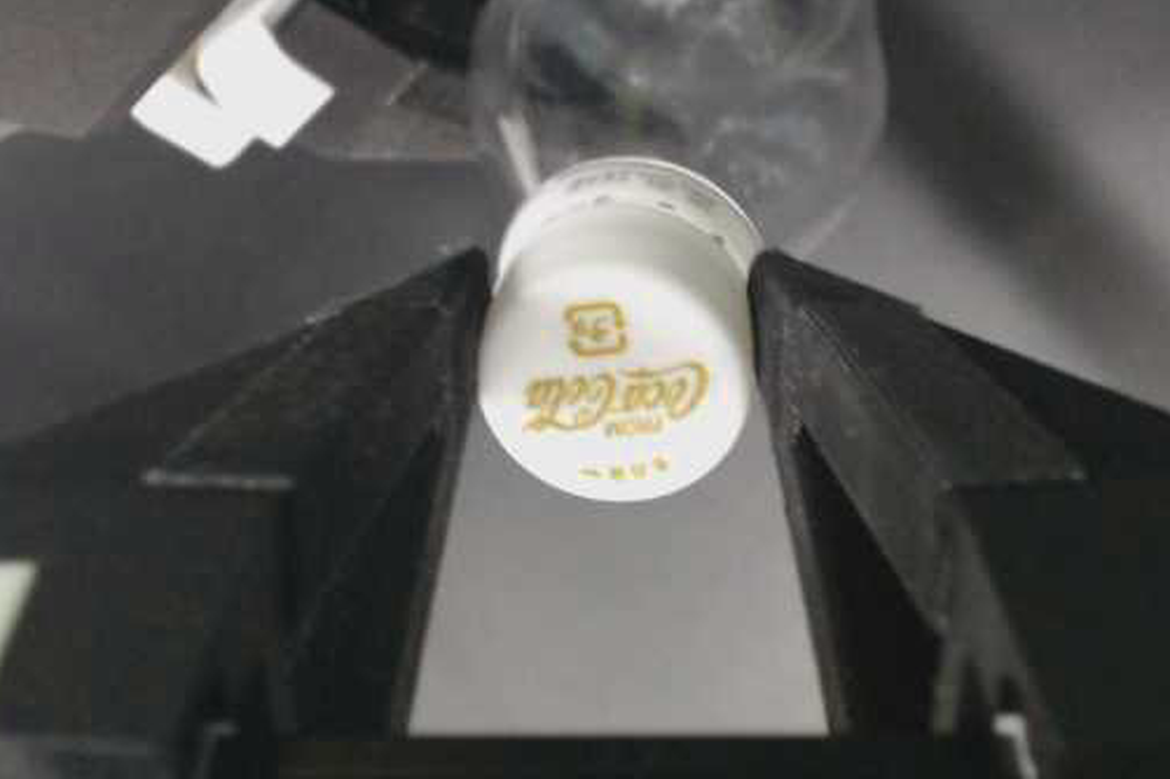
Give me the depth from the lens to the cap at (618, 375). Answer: About 161 millimetres.
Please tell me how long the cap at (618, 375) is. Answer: About 39 millimetres.
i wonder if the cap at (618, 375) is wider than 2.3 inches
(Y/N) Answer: N.
